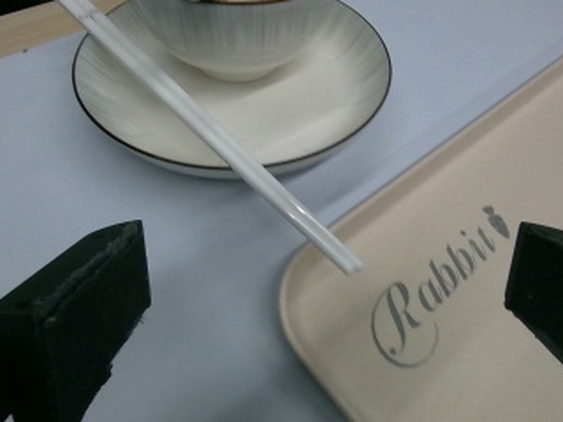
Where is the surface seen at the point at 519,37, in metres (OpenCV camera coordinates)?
(0.198, -0.144, 0.307)

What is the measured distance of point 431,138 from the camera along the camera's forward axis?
9.27 inches

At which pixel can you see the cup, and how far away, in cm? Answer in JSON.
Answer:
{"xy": [238, 30], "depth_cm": 18.5}

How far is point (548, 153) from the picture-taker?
8.95 inches

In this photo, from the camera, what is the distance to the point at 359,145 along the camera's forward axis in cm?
23.3

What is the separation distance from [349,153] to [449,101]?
0.09 meters

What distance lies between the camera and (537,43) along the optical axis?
0.30 metres

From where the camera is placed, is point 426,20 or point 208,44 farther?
point 426,20

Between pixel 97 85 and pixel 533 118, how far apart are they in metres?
0.27

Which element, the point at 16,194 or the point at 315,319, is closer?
the point at 315,319

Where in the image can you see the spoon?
[212, 132]

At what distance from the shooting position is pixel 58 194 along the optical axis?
0.670ft

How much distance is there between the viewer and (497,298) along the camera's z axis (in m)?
0.17

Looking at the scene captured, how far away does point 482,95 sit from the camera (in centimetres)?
26.2

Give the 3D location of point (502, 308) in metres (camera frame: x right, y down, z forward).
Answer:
(0.102, 0.045, 0.172)

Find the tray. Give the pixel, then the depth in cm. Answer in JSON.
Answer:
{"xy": [484, 291], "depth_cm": 17.7}

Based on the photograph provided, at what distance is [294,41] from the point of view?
0.666 feet

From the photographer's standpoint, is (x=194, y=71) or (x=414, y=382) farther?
(x=194, y=71)

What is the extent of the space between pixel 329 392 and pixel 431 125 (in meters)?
0.18

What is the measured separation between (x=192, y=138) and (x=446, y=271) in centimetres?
15.2
